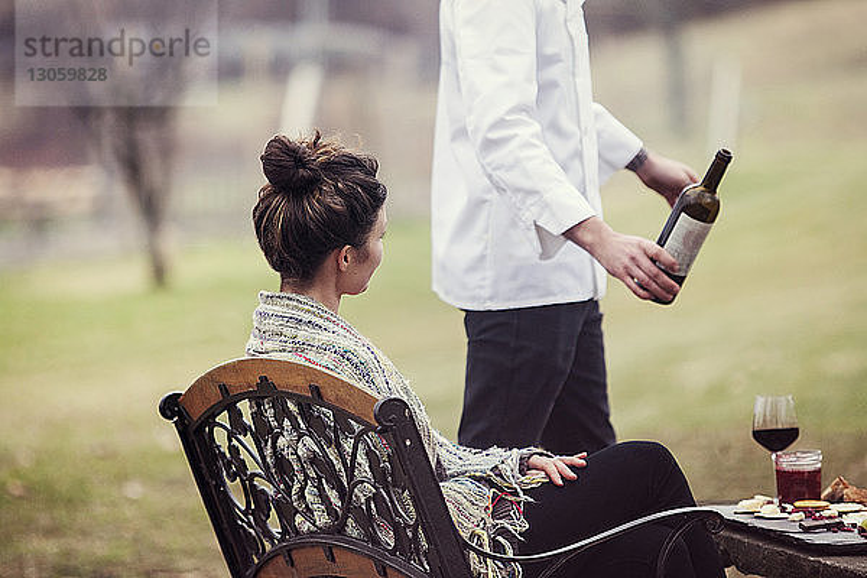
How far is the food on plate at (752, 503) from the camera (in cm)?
623.2
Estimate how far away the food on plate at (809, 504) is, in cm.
614.5
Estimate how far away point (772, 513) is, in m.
6.162
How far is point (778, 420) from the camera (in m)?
6.316
